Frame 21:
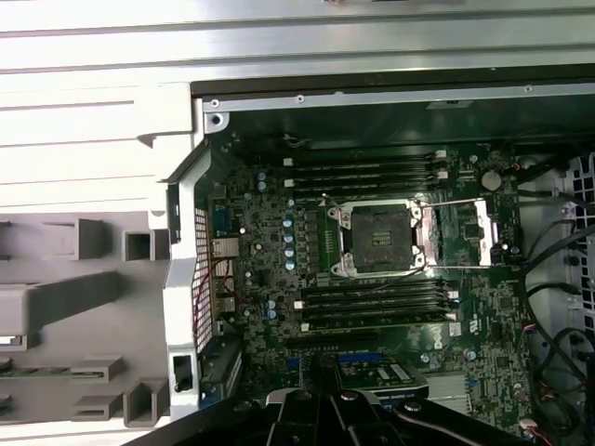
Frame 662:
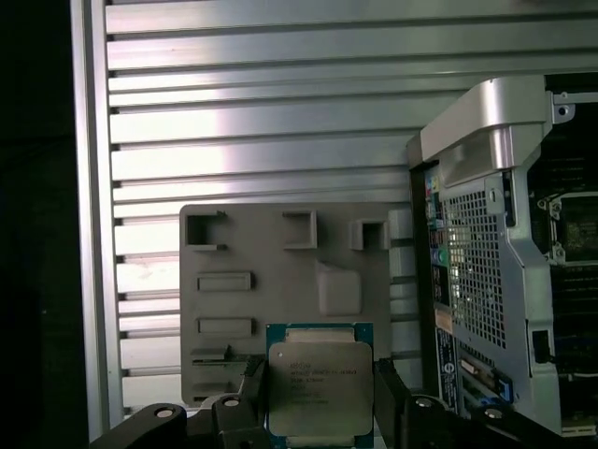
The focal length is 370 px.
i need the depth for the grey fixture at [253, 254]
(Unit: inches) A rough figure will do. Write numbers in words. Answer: Fifteen inches.
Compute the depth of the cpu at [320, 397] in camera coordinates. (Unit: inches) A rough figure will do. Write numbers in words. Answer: Six inches.
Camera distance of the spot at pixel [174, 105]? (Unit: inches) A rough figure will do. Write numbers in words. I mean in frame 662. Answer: Sixteen inches.
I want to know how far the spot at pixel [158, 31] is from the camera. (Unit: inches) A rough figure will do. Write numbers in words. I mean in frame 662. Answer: Sixteen inches.
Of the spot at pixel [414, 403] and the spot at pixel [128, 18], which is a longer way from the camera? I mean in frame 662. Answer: The spot at pixel [128, 18].
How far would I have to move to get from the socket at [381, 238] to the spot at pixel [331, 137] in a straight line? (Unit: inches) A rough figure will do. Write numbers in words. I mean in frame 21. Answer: Four inches.
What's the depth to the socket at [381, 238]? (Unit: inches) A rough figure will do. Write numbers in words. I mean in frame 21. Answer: Fourteen inches.
